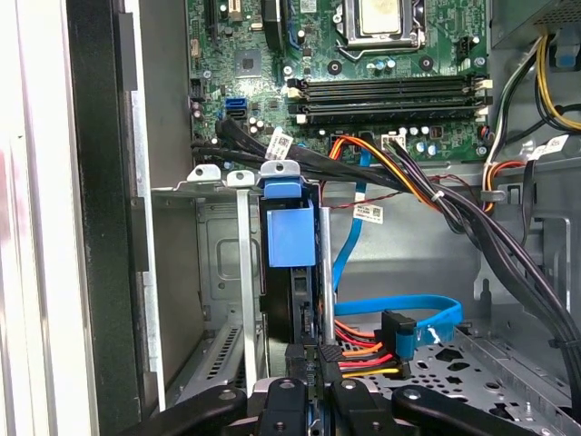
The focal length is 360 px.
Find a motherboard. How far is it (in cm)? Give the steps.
Location: (320, 70)
Edge pixels: (191, 80), (488, 80)
Span in pixels = 488 - 191 = 297 px
Actual span: about 23.8 cm
Depth = focal length * actual span / span in pixels = 360 * 23.8 / 297 = 28.8 cm
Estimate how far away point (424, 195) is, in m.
0.246
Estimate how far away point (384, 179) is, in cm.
25.1
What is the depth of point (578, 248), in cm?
20.8
